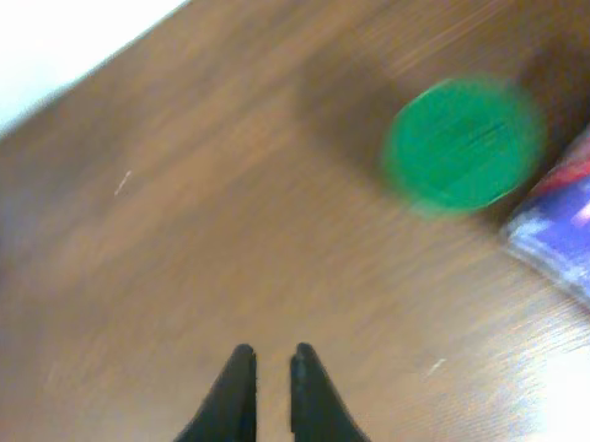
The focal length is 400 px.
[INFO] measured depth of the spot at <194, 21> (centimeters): 31.9
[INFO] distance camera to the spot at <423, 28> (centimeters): 29.3
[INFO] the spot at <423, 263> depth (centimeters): 28.8
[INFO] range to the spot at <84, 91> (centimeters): 33.2
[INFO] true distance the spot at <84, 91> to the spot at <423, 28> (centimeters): 27.9
